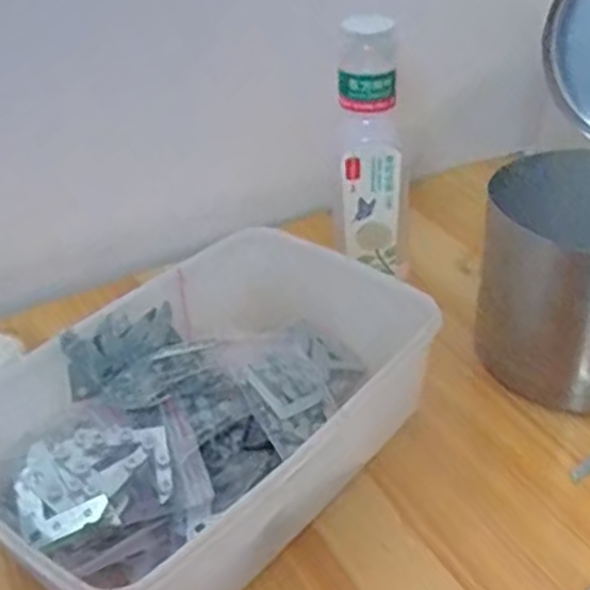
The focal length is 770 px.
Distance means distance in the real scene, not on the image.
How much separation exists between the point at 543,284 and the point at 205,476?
0.802 ft

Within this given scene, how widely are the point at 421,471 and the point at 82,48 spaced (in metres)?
0.312

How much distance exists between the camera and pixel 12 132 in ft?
1.366

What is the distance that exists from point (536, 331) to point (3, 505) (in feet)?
1.128

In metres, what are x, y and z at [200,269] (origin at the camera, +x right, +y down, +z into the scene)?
(-0.061, -0.016, 0.512)

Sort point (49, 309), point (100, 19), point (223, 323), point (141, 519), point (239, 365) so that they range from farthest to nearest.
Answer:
point (49, 309)
point (223, 323)
point (239, 365)
point (141, 519)
point (100, 19)

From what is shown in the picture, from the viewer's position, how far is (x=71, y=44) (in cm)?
35.2

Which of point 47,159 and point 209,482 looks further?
point 47,159

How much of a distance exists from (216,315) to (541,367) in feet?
0.743

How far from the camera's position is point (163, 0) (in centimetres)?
37.3

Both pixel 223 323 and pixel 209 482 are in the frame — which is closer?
pixel 209 482

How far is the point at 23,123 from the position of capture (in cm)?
41.4

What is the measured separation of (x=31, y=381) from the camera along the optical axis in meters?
0.463

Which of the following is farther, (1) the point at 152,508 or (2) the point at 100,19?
(1) the point at 152,508

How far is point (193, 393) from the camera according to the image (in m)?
0.455

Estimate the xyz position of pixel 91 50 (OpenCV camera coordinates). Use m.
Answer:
(-0.095, -0.114, 0.373)

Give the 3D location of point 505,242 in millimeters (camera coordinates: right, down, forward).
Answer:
(134, -34, 484)

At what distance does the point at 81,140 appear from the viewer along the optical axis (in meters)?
0.477

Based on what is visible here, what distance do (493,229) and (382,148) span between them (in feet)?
0.370

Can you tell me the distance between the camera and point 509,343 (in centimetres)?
53.4

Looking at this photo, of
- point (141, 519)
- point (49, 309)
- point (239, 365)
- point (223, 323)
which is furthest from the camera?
point (49, 309)

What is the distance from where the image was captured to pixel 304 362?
50.4 cm

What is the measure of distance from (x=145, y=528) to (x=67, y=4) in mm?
255
